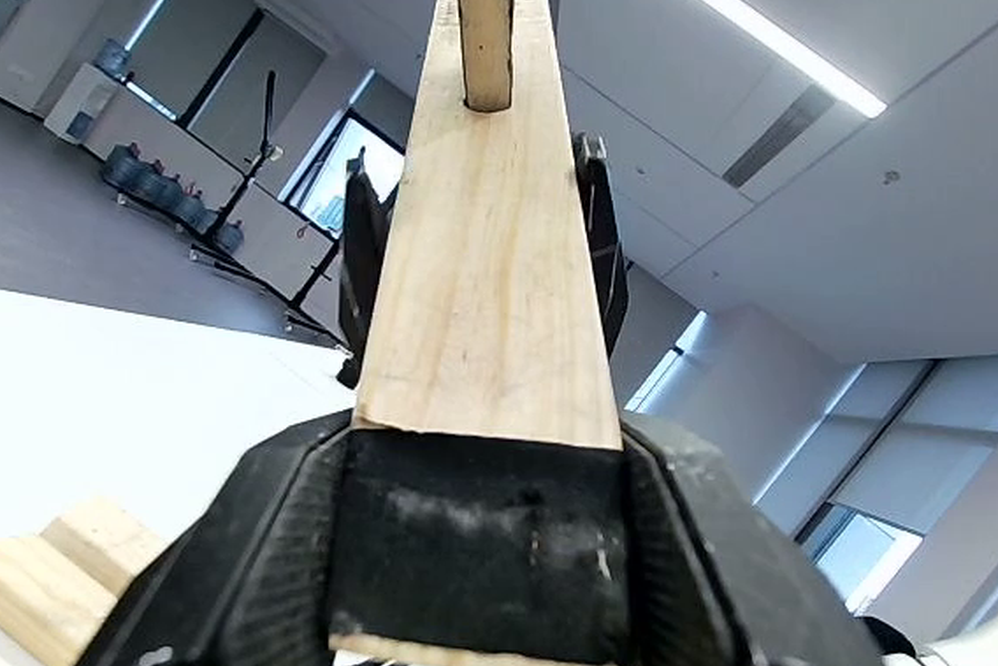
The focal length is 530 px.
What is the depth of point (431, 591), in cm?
7.0
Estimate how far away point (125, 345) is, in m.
0.585
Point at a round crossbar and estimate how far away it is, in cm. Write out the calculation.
Location: (484, 27)
Opposite edges: (461, 31), (510, 29)
Size in pixels = √((510 - 461)² + (31 - 29)²) = 49 px
True size ≈ 1.2 cm
Distance = focal length · true size / size in pixels = 530 · 1.2 / 49 = 13.0 cm
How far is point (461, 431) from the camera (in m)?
0.081
